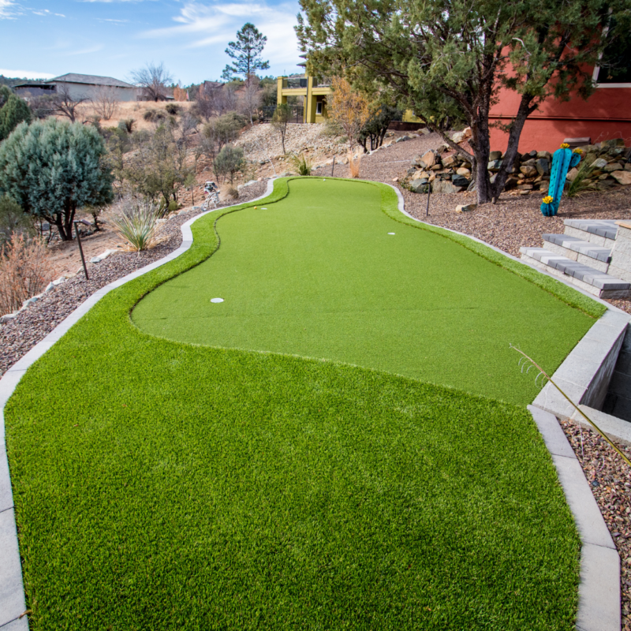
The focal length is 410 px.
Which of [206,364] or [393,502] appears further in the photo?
[206,364]

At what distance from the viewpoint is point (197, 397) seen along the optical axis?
9.00ft

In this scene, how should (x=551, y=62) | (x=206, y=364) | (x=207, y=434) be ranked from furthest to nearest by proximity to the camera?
(x=551, y=62), (x=206, y=364), (x=207, y=434)

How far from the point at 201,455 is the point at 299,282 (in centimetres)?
275

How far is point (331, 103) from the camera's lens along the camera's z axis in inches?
653

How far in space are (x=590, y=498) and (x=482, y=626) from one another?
3.19 ft

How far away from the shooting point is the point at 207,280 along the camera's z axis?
4.78 meters

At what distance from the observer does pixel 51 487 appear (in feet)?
6.72

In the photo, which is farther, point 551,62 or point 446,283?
point 551,62

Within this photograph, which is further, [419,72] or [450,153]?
[450,153]

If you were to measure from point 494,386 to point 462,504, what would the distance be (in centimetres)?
116

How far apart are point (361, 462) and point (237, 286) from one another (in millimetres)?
2836

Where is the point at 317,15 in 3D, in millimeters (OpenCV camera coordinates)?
(39, -5883, 7977)

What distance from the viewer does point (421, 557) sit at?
1.78 m

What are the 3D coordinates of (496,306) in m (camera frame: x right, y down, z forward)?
(1.89, -0.09, 4.25)

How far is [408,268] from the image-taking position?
530 centimetres

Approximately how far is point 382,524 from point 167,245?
5210mm

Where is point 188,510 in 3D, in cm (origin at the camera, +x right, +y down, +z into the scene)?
(-60, 93, 194)

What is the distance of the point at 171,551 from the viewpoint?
5.75 feet

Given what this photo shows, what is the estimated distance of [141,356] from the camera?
3.19m

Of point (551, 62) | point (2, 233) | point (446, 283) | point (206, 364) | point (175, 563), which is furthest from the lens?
point (2, 233)

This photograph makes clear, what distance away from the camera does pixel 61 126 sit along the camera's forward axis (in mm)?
11477

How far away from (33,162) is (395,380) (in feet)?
41.0
